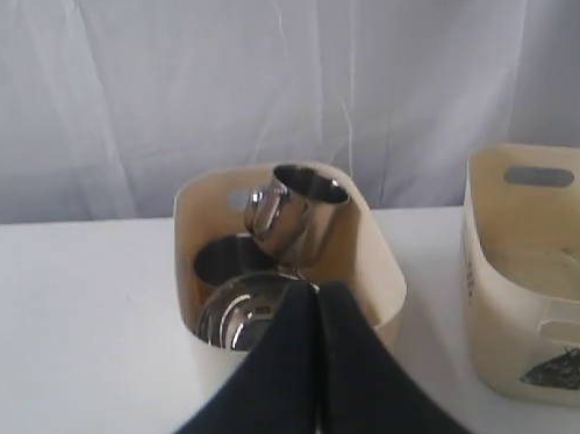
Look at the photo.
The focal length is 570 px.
Prompt: Find the real distance, not the image one, between the spot at pixel 346,51 and the spot at pixel 458,342. [centimeters] Use a full sentence.
Response: distance from the spot at pixel 346,51 to the spot at pixel 458,342 is roughly 36 cm

Prompt: How far apart, point to point, are the spot at pixel 306,416 and the spot at pixel 113,234 (centimeters)? Use a full sentence.
Response: The straight-line distance between the spot at pixel 306,416 and the spot at pixel 113,234 is 72 cm.

Prompt: Pick the nearer of the spot at pixel 458,342 and the spot at pixel 237,433. Use a full sentence.
Response: In this photo, of the spot at pixel 458,342 and the spot at pixel 237,433, the one closer to the camera is the spot at pixel 237,433.

Prompt: Could you estimate how far the spot at pixel 310,188 is from the camera (centimeters)? Use a full sentence.
Response: As far as I can tell, the spot at pixel 310,188 is 60 cm from the camera.

Prompt: Which is closer: the spot at pixel 306,416, the spot at pixel 121,178? Use a full sentence.
Response: Of the spot at pixel 306,416 and the spot at pixel 121,178, the one in front from the camera's view is the spot at pixel 306,416.

Prompt: If you measured straight from the spot at pixel 237,433 to the spot at pixel 121,178 with a ruler, what would you get (centimeters)? Use a full sentence.
Response: The spot at pixel 237,433 and the spot at pixel 121,178 sit about 75 cm from each other.

